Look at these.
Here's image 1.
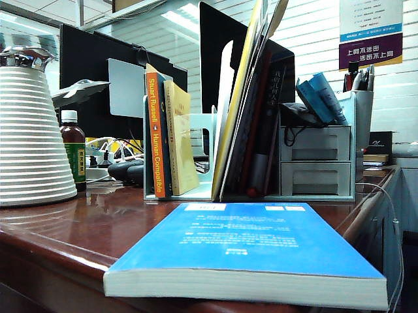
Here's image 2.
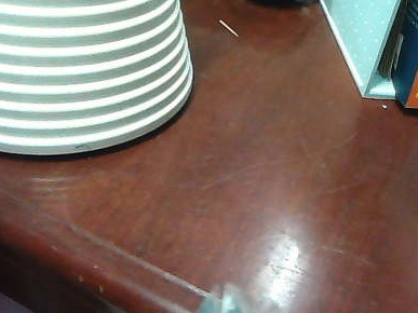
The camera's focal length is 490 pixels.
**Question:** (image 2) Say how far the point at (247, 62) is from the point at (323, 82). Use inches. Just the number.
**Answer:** 2.4

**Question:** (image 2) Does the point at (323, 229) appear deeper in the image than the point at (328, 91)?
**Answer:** No.

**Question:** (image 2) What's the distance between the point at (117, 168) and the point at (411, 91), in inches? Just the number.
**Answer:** 8.1

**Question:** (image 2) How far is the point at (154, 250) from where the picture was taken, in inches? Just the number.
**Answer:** 9.1

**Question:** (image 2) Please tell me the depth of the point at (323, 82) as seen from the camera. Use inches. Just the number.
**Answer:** 14.3

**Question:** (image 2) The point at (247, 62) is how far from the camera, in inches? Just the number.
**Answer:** 14.7

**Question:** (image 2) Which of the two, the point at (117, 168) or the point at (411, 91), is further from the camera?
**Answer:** point at (411, 91)

